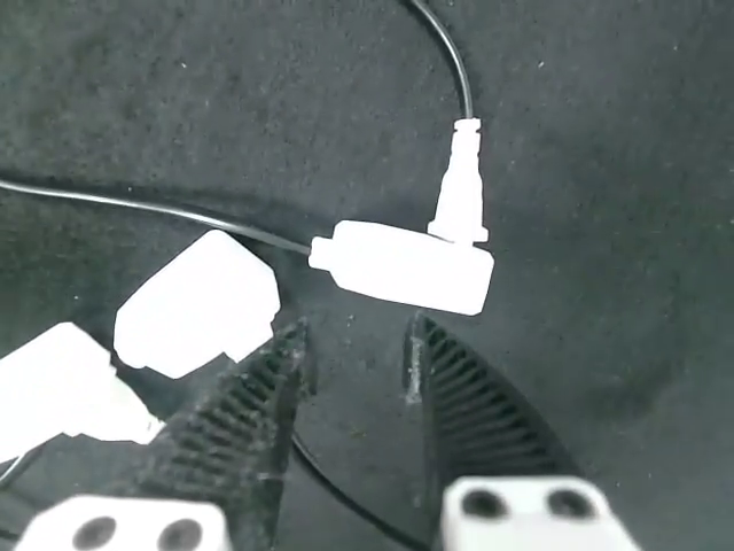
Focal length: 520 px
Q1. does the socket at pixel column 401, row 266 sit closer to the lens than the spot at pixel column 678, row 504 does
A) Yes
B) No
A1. A) Yes

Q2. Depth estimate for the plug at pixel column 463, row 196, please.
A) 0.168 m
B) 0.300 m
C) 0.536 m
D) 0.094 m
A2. A) 0.168 m

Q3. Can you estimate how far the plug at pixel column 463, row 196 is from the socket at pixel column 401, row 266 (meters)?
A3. 0.031 m

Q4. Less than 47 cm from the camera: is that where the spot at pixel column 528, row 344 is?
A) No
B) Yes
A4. B) Yes

